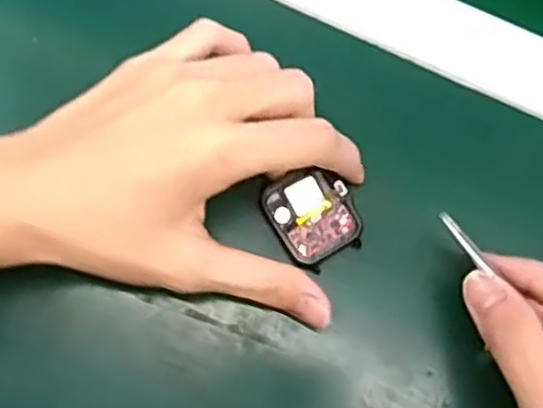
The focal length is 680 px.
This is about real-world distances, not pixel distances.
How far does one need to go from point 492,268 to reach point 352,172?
0.242ft

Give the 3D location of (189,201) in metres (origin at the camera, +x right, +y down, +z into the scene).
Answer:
(-0.033, -0.001, 0.273)

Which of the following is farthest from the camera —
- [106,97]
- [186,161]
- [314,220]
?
[314,220]

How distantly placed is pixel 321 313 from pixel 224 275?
4.5 centimetres

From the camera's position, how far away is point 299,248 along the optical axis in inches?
12.49

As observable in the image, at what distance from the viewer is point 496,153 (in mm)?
485

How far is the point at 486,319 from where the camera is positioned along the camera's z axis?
10.89 inches

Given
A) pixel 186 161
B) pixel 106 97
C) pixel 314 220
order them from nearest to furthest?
1. pixel 186 161
2. pixel 106 97
3. pixel 314 220

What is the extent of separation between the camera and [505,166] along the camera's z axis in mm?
479

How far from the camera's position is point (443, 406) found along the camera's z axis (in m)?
0.31

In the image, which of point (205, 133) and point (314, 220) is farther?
point (314, 220)

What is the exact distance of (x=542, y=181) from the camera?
1.509ft

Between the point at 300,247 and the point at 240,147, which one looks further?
the point at 300,247

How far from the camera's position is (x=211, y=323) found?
0.32m

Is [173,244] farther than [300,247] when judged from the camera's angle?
No

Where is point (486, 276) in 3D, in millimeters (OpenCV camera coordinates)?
(89, 30, 283)

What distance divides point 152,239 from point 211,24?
0.11 metres

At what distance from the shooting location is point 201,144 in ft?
0.87

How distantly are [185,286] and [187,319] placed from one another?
0.04 metres

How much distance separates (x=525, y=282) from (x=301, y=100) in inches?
4.80

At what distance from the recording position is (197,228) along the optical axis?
0.29m

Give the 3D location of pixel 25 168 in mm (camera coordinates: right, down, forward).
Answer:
(-101, -14, 278)
